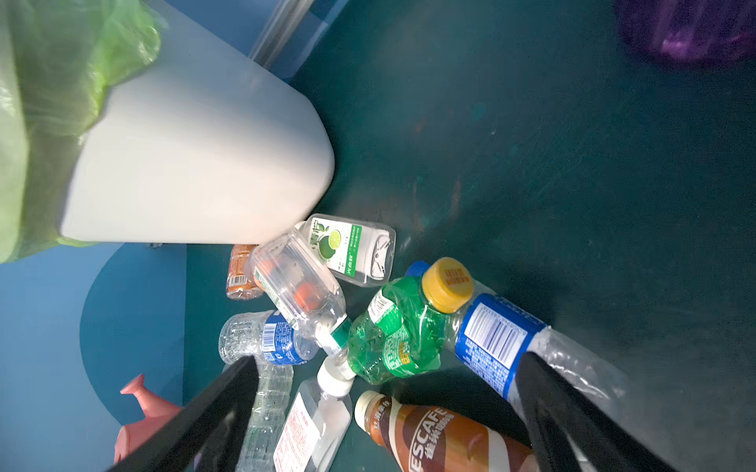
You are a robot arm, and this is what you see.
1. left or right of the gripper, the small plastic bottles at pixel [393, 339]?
right
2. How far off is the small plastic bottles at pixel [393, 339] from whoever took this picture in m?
0.214 m
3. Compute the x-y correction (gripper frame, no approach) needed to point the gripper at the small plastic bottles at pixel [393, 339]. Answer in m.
right by 0.012 m / down by 0.091 m
